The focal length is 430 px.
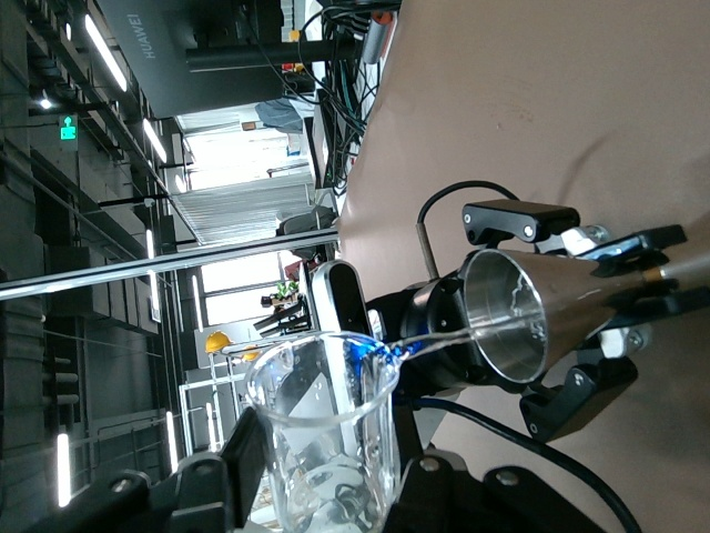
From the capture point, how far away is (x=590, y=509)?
363 mm

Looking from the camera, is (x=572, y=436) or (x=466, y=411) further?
(x=572, y=436)

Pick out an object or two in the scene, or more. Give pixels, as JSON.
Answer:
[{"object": "tiny clear glass cup", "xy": [322, 433]}]

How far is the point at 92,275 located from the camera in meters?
1.290

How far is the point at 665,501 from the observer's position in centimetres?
28.7

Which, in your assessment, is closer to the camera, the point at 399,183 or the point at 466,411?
the point at 466,411

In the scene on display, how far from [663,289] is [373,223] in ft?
2.614

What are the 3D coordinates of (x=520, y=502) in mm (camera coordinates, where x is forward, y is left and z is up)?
(97, -37, -54)

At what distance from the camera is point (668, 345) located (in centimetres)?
26.2

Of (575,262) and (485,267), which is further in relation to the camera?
(485,267)

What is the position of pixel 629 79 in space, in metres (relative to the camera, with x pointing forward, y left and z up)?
(0.257, -0.164, 0.114)

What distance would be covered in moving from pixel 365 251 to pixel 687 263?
86.1 cm

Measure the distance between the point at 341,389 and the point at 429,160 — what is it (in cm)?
46.6

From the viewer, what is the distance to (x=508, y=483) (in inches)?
4.09

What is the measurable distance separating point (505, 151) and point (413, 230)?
0.304 m

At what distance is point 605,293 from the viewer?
162 mm

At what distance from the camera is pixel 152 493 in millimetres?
110

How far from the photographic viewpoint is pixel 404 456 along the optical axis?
12.4 cm
